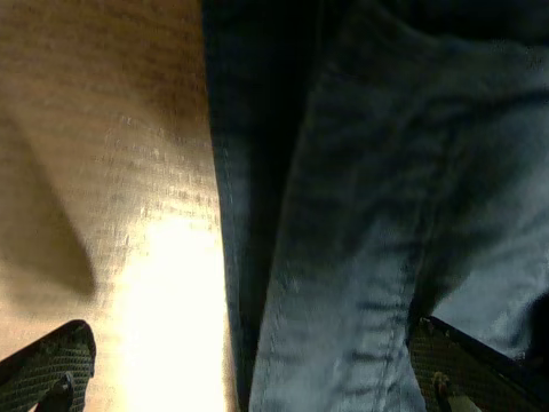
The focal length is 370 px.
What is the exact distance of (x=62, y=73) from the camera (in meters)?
0.074

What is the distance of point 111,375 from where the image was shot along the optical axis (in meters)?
0.115

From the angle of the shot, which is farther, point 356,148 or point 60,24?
point 356,148

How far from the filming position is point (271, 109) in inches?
3.52

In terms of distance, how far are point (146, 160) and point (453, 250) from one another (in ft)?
0.308

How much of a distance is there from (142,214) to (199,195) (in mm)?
15

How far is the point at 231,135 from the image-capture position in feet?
0.299

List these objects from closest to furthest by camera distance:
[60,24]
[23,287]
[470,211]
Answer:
[60,24] < [23,287] < [470,211]

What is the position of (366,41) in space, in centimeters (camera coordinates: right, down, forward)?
(2.1, -3.7, 8.5)

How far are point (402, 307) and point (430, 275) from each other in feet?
0.044

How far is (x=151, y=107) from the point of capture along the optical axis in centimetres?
8.3

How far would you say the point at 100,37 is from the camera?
0.241 feet

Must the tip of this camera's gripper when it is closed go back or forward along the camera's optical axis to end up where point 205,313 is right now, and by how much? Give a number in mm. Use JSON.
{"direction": "forward", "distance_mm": 19}

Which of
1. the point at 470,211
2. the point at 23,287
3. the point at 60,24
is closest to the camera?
the point at 60,24

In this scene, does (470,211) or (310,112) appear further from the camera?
(470,211)

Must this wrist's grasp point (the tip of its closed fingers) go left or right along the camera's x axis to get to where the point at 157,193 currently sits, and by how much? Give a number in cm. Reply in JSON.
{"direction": "left", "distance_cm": 2.3}

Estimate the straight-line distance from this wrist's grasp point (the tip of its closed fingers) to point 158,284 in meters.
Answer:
0.031

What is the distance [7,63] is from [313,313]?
0.100 m

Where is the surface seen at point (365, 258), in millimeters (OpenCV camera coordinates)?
(27, 15, 112)

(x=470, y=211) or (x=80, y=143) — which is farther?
(x=470, y=211)

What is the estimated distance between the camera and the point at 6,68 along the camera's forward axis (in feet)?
0.233

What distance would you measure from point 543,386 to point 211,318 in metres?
0.083

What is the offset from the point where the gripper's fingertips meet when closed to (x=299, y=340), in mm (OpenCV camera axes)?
(14, 8, 21)

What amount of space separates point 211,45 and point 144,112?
2.1 centimetres

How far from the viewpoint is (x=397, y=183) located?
0.106 metres

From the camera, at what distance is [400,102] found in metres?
0.095

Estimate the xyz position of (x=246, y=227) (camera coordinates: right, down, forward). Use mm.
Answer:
(-8, 6, 102)
